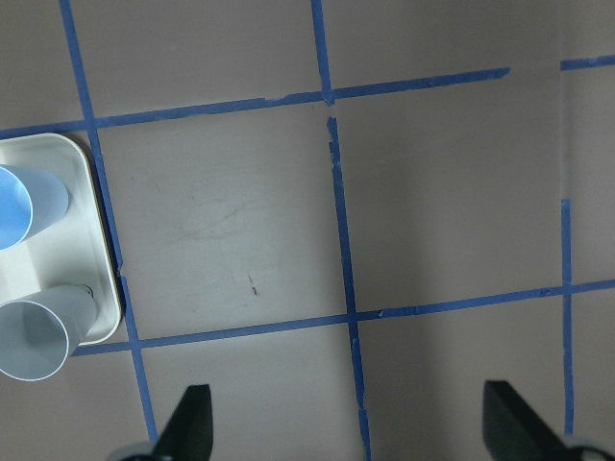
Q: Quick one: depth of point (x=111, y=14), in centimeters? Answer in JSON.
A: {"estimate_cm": 42.6}
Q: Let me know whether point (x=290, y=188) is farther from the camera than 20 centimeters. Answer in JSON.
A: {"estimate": true}
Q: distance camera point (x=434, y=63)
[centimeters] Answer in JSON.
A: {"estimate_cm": 44.4}
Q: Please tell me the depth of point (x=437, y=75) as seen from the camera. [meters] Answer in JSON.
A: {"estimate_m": 0.446}
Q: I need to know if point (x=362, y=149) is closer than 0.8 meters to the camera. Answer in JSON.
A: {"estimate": true}
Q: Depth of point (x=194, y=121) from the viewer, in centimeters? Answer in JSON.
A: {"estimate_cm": 44.7}
